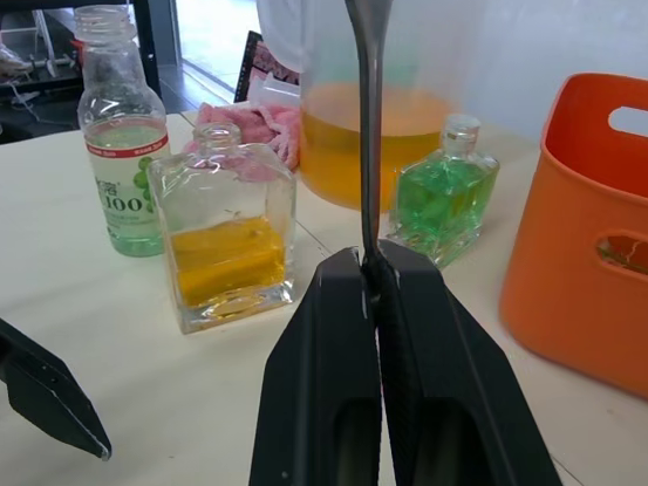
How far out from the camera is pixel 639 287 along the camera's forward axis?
27.6cm

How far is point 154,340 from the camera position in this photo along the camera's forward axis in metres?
0.334

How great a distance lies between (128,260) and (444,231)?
278 mm

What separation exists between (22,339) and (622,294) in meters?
0.326

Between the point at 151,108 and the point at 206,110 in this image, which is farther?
the point at 206,110

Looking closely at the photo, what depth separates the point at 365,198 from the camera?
3.80 inches

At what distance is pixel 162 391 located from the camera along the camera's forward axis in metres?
0.300

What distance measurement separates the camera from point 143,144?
356 mm

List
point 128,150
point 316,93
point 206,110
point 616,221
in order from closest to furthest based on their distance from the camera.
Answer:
point 616,221
point 128,150
point 316,93
point 206,110

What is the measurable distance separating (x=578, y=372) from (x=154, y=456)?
0.292 meters

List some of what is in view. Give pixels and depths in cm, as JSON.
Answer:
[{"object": "square bottle", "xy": [225, 235], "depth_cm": 31.7}, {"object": "small bottle", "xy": [445, 194], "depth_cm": 38.5}, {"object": "juice bottle", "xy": [120, 183], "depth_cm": 36.8}]

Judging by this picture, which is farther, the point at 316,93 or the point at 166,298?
the point at 316,93

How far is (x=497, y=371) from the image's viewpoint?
0.065m

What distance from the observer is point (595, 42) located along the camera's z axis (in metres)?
0.680

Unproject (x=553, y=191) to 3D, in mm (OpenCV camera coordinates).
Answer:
(142, -32, 282)

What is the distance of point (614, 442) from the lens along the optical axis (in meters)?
0.293

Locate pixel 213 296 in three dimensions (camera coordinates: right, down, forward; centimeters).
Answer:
(-8.1, 3.9, 33.8)

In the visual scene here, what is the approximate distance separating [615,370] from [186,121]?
0.588 m
